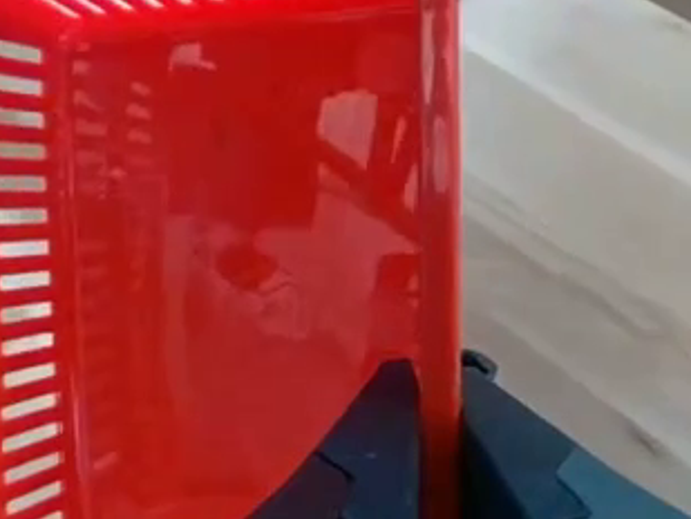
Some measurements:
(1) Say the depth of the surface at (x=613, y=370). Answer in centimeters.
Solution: I'd estimate 27.9 centimetres.
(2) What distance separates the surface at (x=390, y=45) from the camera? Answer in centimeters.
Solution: The surface at (x=390, y=45) sits about 16.8 centimetres away.
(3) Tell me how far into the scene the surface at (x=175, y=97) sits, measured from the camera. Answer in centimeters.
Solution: Somewhere near 17.9 centimetres.
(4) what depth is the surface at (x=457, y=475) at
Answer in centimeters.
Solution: Somewhere near 8.3 centimetres.
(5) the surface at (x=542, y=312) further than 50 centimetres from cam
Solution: No
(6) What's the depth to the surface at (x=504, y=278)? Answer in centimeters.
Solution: The camera is 29.6 centimetres from the surface at (x=504, y=278).
